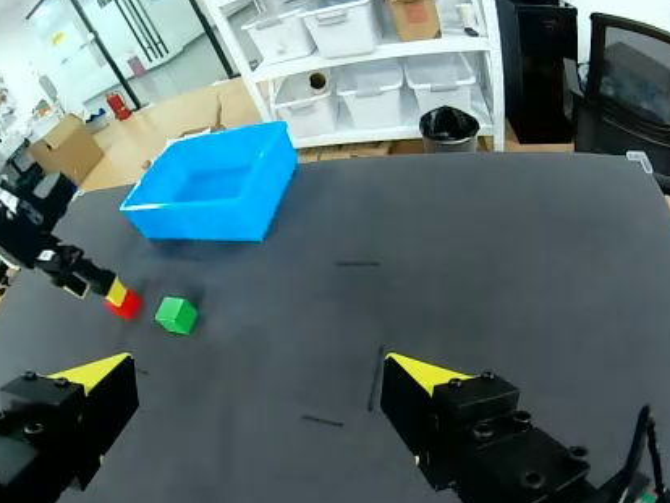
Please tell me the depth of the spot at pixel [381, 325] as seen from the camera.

Roughly 11.8 inches.

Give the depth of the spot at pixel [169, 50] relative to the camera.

Roughly 116.3 inches.

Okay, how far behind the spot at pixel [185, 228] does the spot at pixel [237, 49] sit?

Roughly 34.8 inches.

